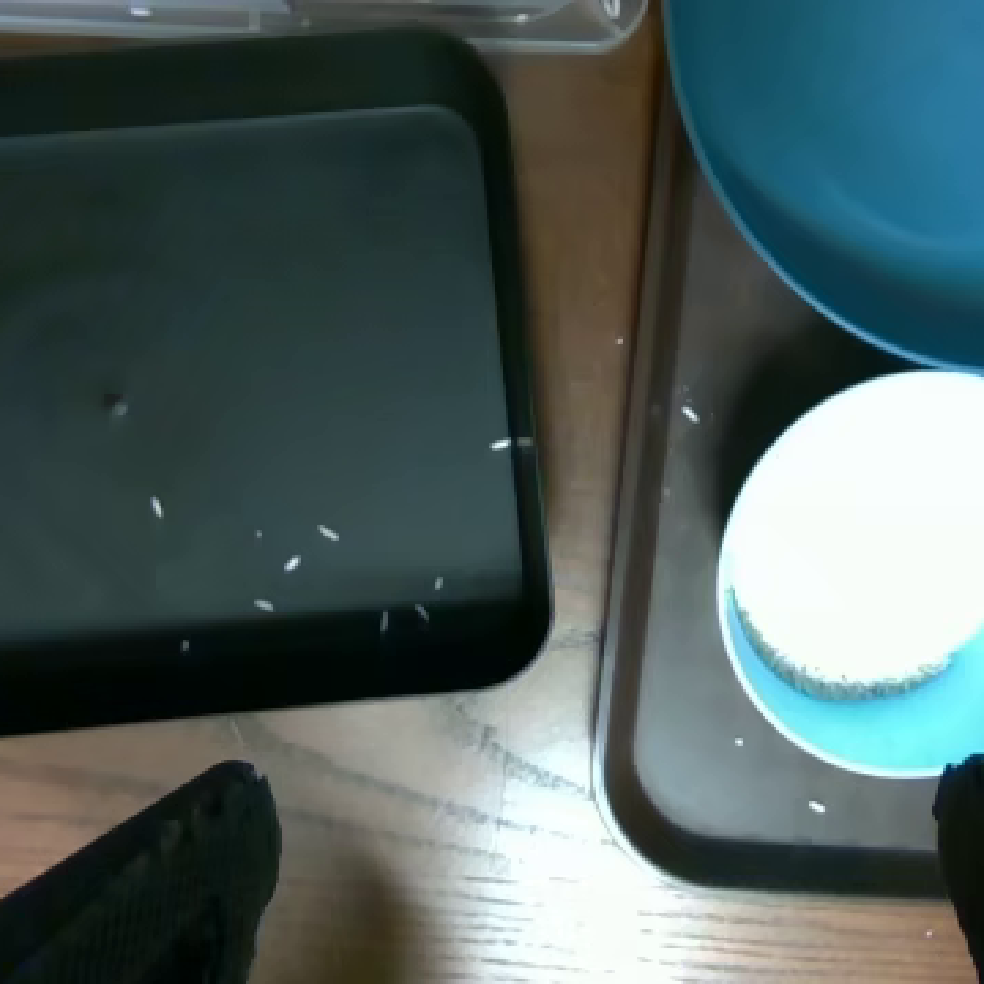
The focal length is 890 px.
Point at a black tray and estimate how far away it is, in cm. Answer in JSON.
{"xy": [121, 274], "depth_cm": 27.8}
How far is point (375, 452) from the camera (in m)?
0.290
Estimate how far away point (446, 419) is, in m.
0.290
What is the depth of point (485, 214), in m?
0.281
